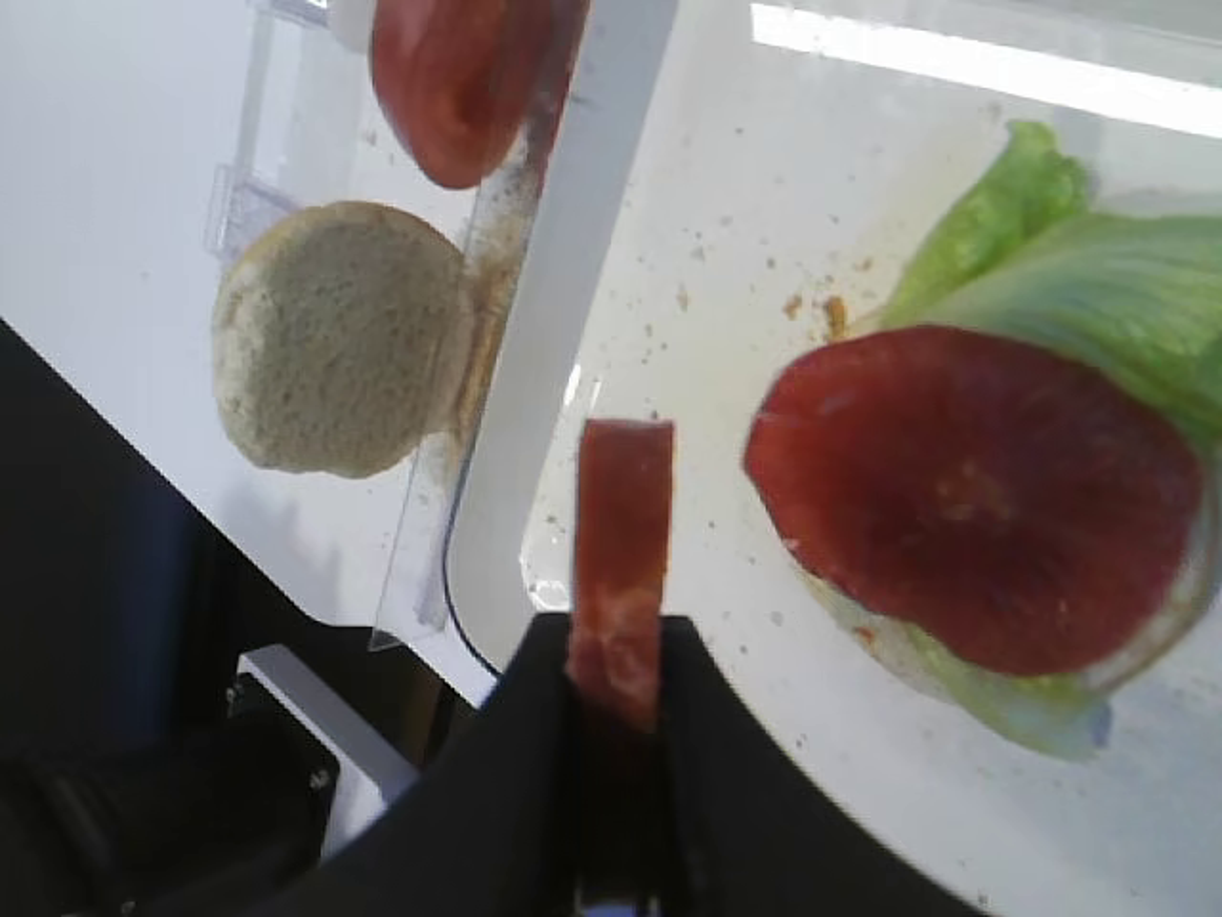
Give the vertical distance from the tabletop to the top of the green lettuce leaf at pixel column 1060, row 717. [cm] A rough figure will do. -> Approximately 2cm.
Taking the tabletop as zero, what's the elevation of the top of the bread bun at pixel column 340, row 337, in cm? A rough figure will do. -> Approximately 8cm.
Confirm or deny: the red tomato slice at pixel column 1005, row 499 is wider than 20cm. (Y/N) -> N.
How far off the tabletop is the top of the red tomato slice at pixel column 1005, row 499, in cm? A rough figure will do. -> Approximately 5cm.
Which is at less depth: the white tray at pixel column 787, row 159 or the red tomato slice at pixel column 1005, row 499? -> The red tomato slice.
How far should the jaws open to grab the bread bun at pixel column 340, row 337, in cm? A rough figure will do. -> Approximately 8cm.
